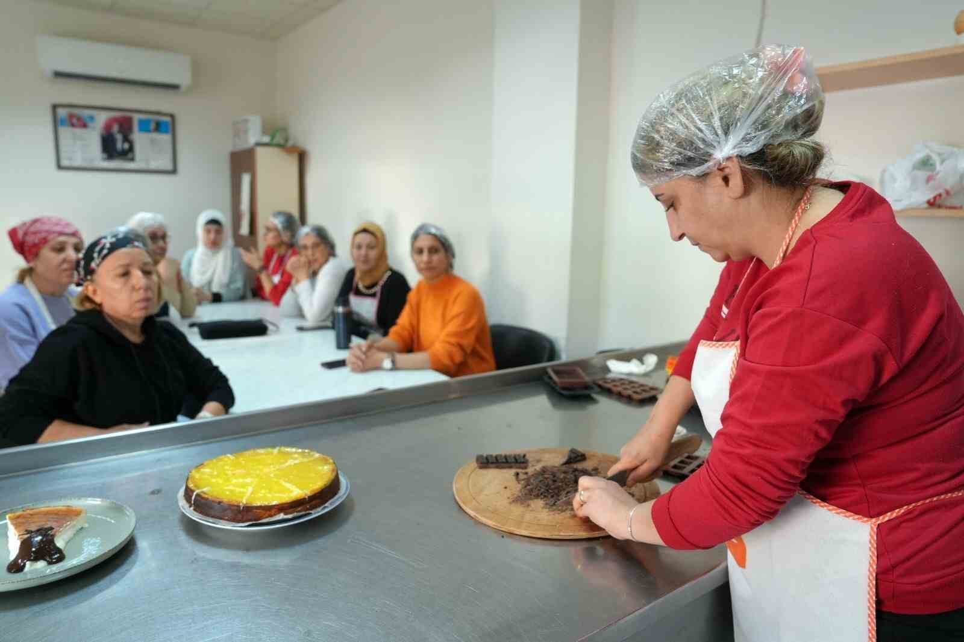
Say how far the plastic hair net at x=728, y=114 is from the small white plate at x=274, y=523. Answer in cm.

89.3 centimeters

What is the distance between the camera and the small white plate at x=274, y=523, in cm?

128.4 centimeters

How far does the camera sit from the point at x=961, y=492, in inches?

43.2 inches

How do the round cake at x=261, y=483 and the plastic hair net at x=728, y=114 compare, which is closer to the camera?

the plastic hair net

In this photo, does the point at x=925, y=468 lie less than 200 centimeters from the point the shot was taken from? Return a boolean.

true

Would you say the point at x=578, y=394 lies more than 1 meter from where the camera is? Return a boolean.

true

